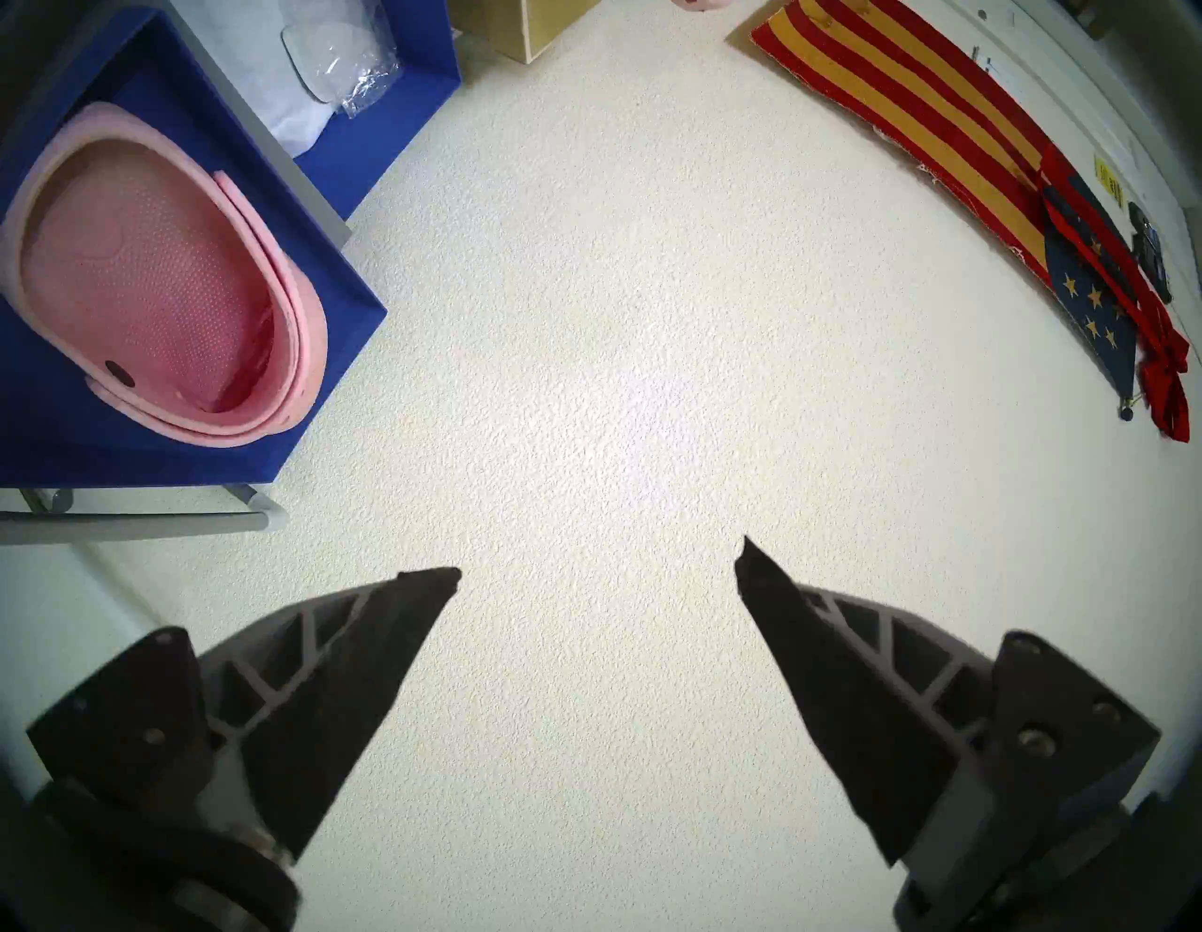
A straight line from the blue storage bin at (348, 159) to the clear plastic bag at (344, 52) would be 8.9 cm long.
